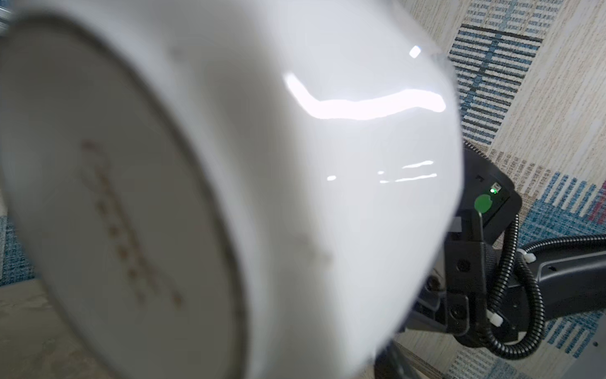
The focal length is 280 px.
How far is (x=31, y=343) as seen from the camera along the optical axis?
389mm

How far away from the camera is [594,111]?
53.8cm

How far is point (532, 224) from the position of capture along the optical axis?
0.59m

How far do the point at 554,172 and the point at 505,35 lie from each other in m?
0.29

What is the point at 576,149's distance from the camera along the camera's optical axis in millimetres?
552

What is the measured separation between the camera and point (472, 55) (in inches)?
24.68

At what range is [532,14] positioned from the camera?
0.57 m

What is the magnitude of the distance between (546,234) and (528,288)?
47.5cm

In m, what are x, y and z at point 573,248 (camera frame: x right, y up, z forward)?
(0.276, -0.056, 0.282)

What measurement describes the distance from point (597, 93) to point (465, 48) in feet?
0.84

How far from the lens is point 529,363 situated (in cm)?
59.9

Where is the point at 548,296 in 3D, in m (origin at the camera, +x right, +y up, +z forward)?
(0.226, -0.092, 0.254)

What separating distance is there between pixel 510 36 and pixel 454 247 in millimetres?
645

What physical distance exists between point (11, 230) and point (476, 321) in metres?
0.66

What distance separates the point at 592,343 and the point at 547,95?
454 mm

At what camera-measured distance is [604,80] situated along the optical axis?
0.53m

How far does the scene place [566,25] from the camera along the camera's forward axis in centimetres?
55.2

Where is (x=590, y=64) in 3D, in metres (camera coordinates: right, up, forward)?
(0.556, 0.224, 0.538)

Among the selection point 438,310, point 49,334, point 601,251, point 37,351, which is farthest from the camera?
point 49,334

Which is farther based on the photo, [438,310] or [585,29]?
[585,29]

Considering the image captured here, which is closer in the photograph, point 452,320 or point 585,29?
point 452,320

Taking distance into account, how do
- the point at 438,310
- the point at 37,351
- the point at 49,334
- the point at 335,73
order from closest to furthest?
the point at 335,73 → the point at 438,310 → the point at 37,351 → the point at 49,334

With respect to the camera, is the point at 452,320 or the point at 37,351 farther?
the point at 37,351
